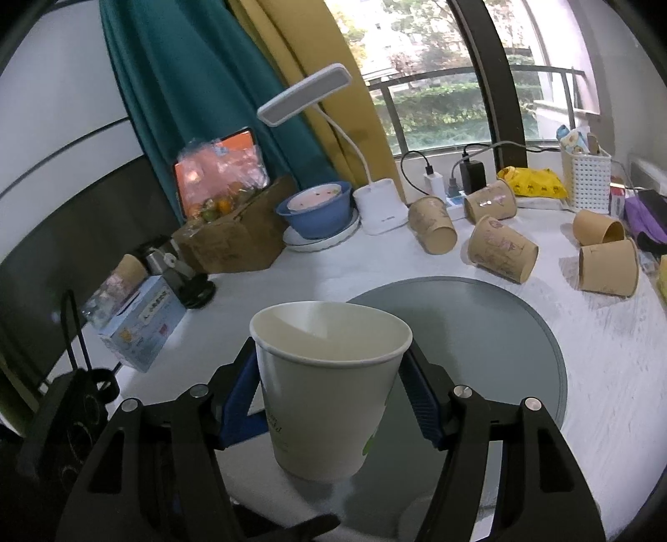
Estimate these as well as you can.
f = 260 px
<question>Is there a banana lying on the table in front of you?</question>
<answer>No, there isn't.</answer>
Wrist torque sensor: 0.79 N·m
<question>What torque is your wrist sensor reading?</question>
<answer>My wrist torque sensor reads 0.79 N·m.</answer>
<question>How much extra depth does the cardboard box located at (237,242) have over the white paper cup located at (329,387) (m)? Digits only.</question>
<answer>0.417</answer>
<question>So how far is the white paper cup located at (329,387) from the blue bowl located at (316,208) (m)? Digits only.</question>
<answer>0.419</answer>
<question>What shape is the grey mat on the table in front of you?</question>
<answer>The grey mat is round.</answer>
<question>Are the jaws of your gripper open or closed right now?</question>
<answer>They're open, around a cup.</answer>
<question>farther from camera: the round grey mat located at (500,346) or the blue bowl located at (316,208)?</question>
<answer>blue bowl</answer>
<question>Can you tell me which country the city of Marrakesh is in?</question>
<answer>Morocco</answer>
